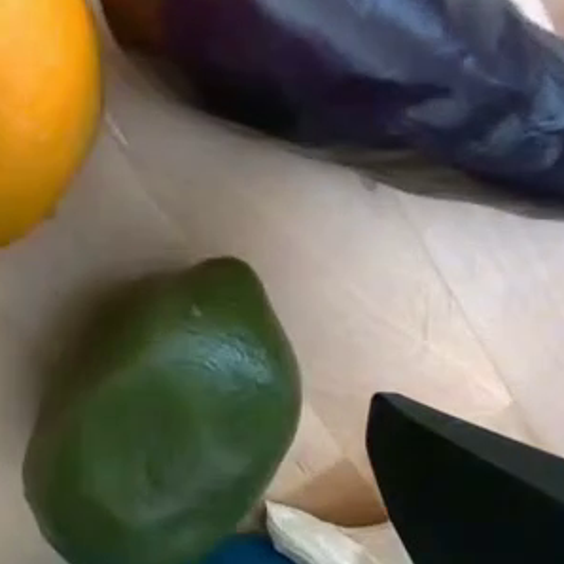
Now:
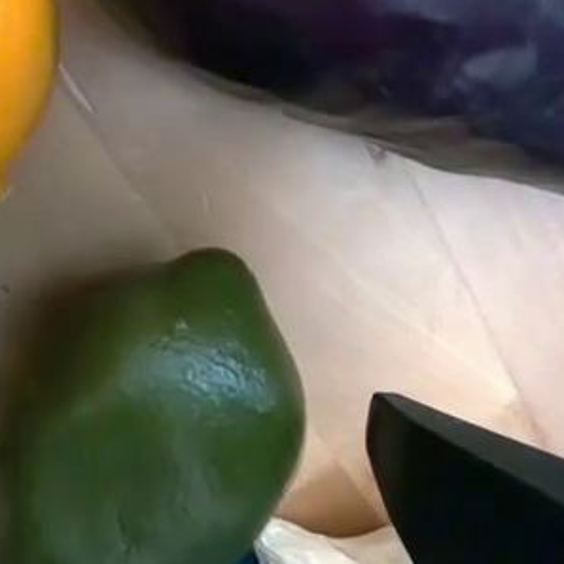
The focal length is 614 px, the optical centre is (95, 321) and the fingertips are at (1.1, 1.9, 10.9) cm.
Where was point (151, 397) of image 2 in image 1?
[171, 368]
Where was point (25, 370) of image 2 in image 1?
[70, 357]
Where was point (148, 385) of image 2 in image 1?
[168, 359]
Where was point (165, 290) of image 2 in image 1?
[184, 287]
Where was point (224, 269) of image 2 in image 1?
[232, 271]
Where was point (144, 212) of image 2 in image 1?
[171, 229]
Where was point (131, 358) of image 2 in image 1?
[155, 338]
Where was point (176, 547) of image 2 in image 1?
[192, 493]
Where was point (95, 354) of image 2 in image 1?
[129, 331]
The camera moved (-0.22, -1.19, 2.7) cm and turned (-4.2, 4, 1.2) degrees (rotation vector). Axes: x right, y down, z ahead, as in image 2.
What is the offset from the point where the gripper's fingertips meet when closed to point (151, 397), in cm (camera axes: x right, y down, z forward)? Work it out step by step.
Match in image 1: (171, 368)
Lens distortion: small
Corrected for the turn = (171, 368) rotated by (4.2, -4, -1.2) degrees = (128, 322)
Disparity in y = 322 - 397 = -75 px
Pixels from centre = 322 - 321 = 1 px
Depth = (focal length * move down - pixels from centre * move ahead) / disparity = (614 * (-1.19) - 1 * 2.7) / (-75) = (-730.66 - 2.7) / (-75) = -733.36 / (-75) = 9.8 cm
Right of the camera = (x - centre x) * depth / focal length = (151 - 95) * 9.8 / 614 = 0.9 cm
Down from the camera = (y - centre y) * depth / focal length = (397 - 321) * 9.8 / 614 = 1.2 cm
From the fingertips = (right, down, depth) - fingertips = (0.9, 1.2, 9.8) - (1.1, 1.9, 10.9) = (-0.2, -0.7, -1.1) cm
Between the fingers? yes
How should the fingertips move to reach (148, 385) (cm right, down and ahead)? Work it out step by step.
Match in image 1: (168, 359)
Lens distortion: small
Corrected for the turn = (168, 359) rotated by (4.2, -4, -1.2) degrees = (125, 313)
Disparity in y = 313 - 385 = -72 px
Pixels from centre = 313 - 321 = -8 px
Depth = (focal length * move down - pixels from centre * move ahead) / disparity = (614 * (-1.19) - (-8) * 2.7) / (-72) = (-730.66 - (-21.6)) / (-72) = -709.06 / (-72) = 9.8 cm
Right of the camera = (x - centre x) * depth / focal length = (148 - 95) * 9.8 / 614 = 0.8 cm
Down from the camera = (y - centre y) * depth / focal length = (385 - 321) * 9.8 / 614 = 1.0 cm
From the fingertips = (right, down, depth) - fingertips = (0.8, 1.0, 9.8) - (1.1, 1.9, 10.9) = (-0.3, -0.9, -1.1) cm
Between the fingers? maybe
